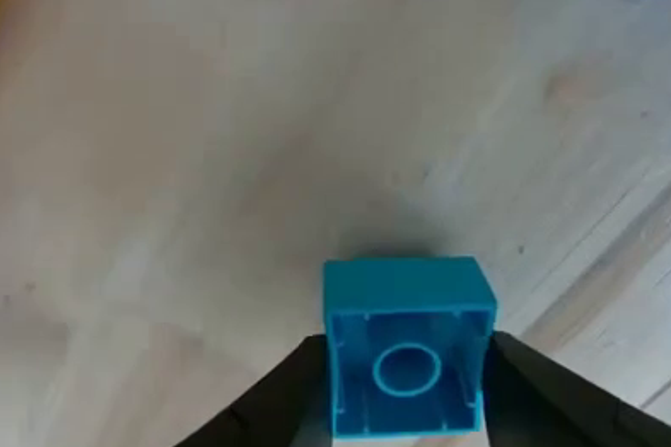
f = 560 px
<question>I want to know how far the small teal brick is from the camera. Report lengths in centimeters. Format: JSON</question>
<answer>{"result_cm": 10.0}</answer>
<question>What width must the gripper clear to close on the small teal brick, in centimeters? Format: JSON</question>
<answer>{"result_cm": 2.9}</answer>
